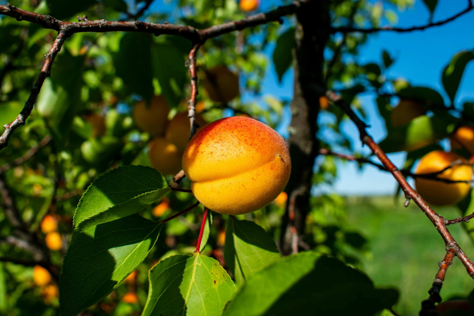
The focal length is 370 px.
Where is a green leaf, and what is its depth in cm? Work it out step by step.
Pixel: (119, 195)
Opposite edges: (74, 217), (162, 175)
Span in pixels = sqrt((162 - 74)^2 + (217 - 175)^2) = 98 px
True span ≈ 4.2 cm
Distance = focal length * true span / span in pixels = 370 * 4.2 / 98 = 15.9 cm
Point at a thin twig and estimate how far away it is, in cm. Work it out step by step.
Pixel: (193, 90)
Opposite edges: (190, 139), (195, 44)
Span in pixels = sqrt((195 - 190)^2 + (139 - 44)^2) = 95 px
True span ≈ 4.6 cm
Distance = focal length * true span / span in pixels = 370 * 4.6 / 95 = 17.9 cm
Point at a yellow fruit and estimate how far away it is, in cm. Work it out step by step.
Pixel: (236, 165)
Opposite edges: (183, 167), (290, 163)
Span in pixels = sqrt((290 - 183)^2 + (167 - 163)^2) = 107 px
True span ≈ 4.8 cm
Distance = focal length * true span / span in pixels = 370 * 4.8 / 107 = 16.6 cm
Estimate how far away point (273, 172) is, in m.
0.162
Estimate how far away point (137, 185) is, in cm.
16.5
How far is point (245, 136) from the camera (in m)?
0.164
